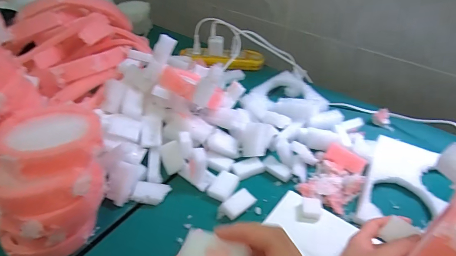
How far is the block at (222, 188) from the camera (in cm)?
44.6
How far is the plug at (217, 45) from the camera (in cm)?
69.0
